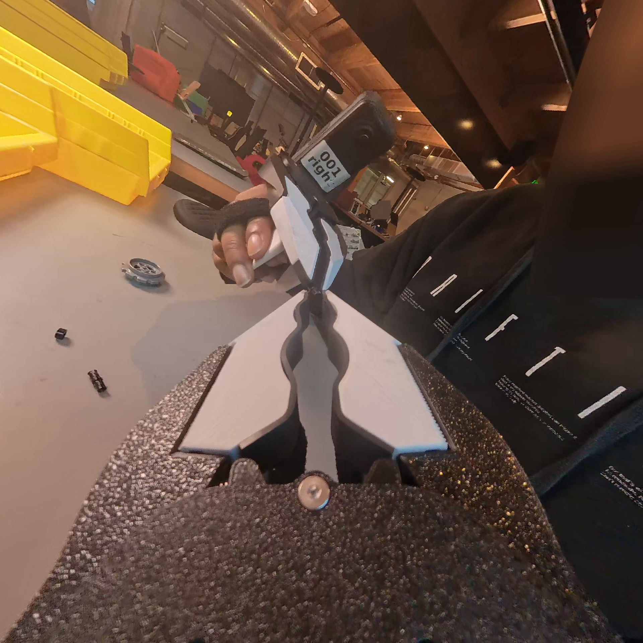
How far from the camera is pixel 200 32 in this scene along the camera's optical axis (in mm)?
4002

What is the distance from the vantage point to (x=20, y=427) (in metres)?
0.14

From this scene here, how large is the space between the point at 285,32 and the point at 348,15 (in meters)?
2.42

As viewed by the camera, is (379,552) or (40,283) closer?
(379,552)

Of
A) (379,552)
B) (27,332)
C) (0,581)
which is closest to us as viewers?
(379,552)

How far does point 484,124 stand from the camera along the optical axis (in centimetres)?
389.0

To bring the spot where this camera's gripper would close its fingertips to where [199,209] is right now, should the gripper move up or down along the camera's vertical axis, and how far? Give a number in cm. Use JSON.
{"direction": "up", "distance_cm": 19.4}

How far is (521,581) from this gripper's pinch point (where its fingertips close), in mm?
127

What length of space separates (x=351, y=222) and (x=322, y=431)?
3.85 meters

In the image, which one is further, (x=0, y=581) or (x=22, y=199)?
(x=22, y=199)

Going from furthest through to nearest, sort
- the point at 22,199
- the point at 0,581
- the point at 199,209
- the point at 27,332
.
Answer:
the point at 199,209 > the point at 22,199 > the point at 27,332 > the point at 0,581

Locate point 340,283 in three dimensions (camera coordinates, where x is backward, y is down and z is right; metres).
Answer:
(-0.441, -0.062, 0.031)

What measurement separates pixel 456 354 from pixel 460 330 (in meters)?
0.03

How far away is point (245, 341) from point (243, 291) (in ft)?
1.02

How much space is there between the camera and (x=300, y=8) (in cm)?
410.7

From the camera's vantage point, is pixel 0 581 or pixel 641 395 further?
pixel 641 395

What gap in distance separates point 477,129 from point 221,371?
530.6cm

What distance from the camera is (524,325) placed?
0.823 feet

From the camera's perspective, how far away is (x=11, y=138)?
0.27m

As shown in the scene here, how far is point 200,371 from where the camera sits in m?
0.09

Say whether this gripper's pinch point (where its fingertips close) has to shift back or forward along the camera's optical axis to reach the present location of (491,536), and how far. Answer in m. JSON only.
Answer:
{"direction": "back", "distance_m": 0.106}

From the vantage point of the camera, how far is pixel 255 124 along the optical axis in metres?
4.83

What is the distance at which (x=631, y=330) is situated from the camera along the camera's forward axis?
0.21m

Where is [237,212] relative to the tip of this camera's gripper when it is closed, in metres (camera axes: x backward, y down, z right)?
(-0.038, -0.063, -0.059)

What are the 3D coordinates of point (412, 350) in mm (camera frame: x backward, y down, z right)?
(-94, 10, 32)

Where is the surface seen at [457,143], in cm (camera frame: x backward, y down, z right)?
(-407.1, -268.6, 204.9)

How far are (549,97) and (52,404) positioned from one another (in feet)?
16.19
